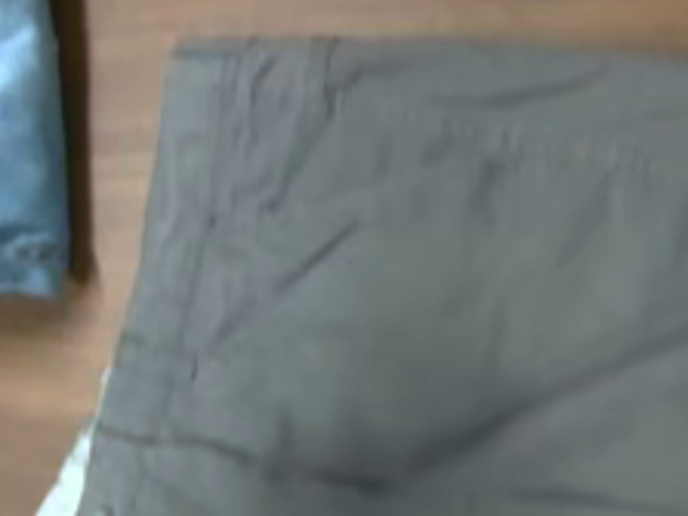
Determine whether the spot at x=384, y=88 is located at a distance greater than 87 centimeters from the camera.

No.

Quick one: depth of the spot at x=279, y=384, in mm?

Approximately 468 millimeters.

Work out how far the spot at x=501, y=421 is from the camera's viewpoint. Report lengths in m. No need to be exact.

Approximately 0.41 meters.

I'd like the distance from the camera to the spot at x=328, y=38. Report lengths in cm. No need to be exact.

Approximately 50 centimeters.

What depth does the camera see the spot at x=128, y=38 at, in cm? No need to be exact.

Approximately 57 centimeters.

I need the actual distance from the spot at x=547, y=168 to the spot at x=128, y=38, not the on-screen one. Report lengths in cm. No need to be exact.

Approximately 26 centimeters.

